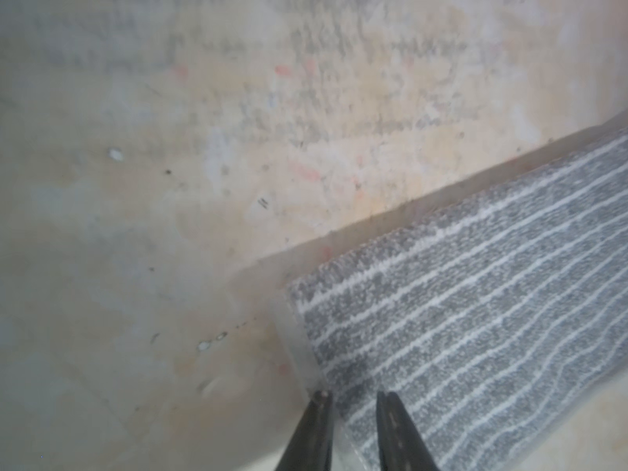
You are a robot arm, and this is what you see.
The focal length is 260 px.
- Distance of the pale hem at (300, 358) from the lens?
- 101 millimeters.
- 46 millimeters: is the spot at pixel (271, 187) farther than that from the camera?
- Yes.
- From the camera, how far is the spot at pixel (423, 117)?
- 113 millimeters.
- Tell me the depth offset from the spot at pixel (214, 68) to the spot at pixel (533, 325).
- 23 millimeters.
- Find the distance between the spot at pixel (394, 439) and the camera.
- 65 millimeters.
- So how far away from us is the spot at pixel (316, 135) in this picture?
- 102 millimeters.
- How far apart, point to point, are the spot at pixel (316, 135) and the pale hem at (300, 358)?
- 80 millimeters.
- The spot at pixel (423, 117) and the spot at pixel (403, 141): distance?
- 15 millimeters.
